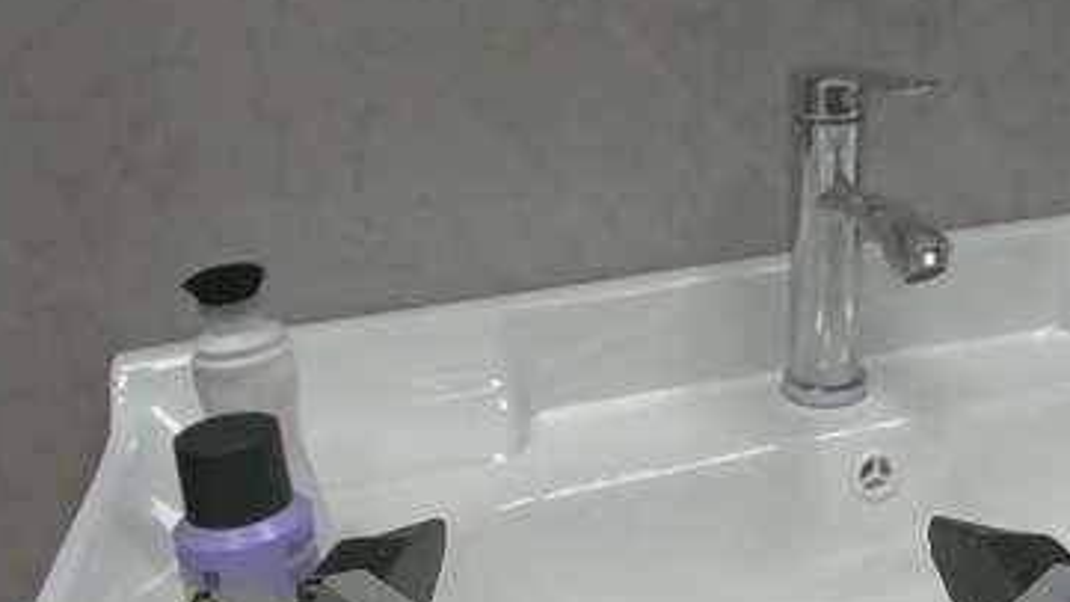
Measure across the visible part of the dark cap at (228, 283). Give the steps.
Real size ≈ 3.0 cm
Edges: (185, 290), (262, 279)
Apparent size = √((262 − 185)² + (290 − 279)²) = 78 px
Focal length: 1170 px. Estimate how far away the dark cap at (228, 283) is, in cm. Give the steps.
Distance from the camera = focal length × real size ÷ apparent size = 1170 × 3.0 ÷ 78 = 45.0 cm
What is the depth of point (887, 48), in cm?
70.7
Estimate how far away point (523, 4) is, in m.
0.644
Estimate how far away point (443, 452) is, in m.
0.620
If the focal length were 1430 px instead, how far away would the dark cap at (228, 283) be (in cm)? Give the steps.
Distance from the camera = focal length × real size ÷ apparent size = 1430 × 3.0 ÷ 78 = 55.0 cm
